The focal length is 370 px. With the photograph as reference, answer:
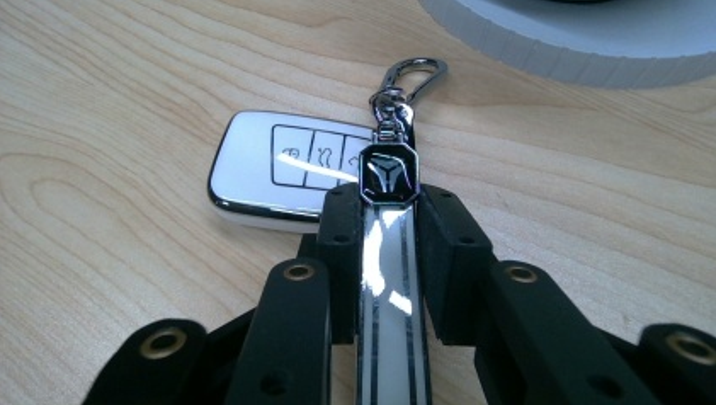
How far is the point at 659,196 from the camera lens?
123mm

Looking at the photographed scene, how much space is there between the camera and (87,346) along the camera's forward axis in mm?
110

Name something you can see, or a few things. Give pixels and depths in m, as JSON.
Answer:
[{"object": "white car key fob", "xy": [269, 169], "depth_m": 0.121}, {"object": "black emblem", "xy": [388, 172], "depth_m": 0.098}, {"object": "metal clip", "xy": [412, 74], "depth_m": 0.151}]

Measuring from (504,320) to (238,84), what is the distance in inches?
5.31

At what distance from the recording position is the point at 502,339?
2.54 inches

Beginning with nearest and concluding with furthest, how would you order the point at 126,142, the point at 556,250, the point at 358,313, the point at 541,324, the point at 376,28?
1. the point at 541,324
2. the point at 358,313
3. the point at 556,250
4. the point at 126,142
5. the point at 376,28

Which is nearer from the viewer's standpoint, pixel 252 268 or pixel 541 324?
pixel 541 324

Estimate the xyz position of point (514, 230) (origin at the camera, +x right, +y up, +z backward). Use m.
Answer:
(0.051, -0.009, -0.120)

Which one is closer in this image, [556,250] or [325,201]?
[325,201]

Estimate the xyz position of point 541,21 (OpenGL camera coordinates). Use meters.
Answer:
(0.071, 0.070, -0.141)

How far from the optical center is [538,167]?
5.11 inches

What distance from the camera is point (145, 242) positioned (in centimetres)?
12.4

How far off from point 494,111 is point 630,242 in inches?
2.50

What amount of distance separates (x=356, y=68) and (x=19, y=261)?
0.454ft

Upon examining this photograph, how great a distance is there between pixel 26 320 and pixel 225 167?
0.08 metres

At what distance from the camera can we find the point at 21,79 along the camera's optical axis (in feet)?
0.52

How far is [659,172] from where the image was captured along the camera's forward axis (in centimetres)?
12.7

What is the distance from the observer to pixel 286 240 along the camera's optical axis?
0.12 m
